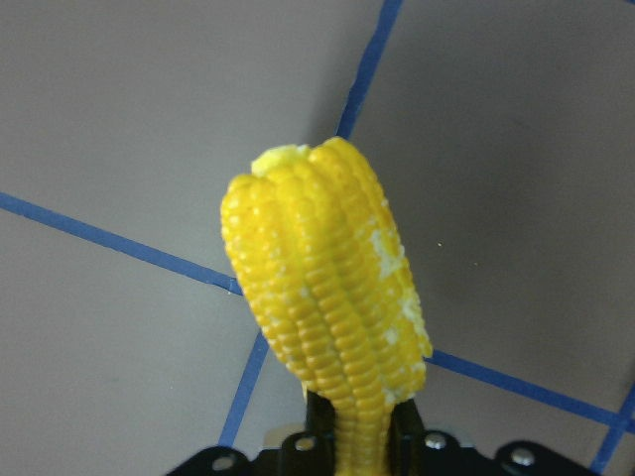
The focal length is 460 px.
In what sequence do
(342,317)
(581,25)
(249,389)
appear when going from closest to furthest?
1. (342,317)
2. (581,25)
3. (249,389)

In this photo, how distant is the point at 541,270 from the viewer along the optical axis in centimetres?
28.7

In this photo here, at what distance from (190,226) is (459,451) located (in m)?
0.22

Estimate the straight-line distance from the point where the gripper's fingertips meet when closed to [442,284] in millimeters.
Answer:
148

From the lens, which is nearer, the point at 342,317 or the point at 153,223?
the point at 342,317

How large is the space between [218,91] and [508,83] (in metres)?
0.17

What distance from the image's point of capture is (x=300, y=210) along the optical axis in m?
0.12

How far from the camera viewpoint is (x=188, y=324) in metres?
0.30

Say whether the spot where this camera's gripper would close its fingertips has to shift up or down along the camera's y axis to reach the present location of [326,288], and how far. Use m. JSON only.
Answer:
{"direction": "up", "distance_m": 0.045}

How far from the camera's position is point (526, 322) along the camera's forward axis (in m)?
0.29

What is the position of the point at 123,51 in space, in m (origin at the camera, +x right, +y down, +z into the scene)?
(-0.116, -0.112, 0.271)

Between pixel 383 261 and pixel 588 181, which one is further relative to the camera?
pixel 588 181

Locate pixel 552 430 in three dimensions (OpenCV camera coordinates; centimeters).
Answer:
(15.5, 12.8, 30.6)

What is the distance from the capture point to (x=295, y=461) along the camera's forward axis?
10.7cm

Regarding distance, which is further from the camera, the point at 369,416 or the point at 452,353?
the point at 452,353

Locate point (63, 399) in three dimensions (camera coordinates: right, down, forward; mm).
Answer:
(-175, 109, 314)

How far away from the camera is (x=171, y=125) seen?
279mm

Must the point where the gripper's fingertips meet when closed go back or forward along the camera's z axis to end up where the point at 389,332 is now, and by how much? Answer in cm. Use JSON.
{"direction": "back", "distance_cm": 3.1}

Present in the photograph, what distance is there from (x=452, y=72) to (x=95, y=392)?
30.8 cm

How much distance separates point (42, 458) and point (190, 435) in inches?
4.27

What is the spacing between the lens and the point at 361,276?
0.12m

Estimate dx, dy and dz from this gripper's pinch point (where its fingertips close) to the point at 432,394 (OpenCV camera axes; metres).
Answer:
(0.062, 0.045, 0.144)

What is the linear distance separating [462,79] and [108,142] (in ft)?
0.71

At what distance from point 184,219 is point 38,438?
0.19 m

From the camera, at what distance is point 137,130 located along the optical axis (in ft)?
0.92

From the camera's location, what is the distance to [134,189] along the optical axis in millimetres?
286

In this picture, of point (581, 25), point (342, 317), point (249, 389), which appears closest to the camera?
point (342, 317)
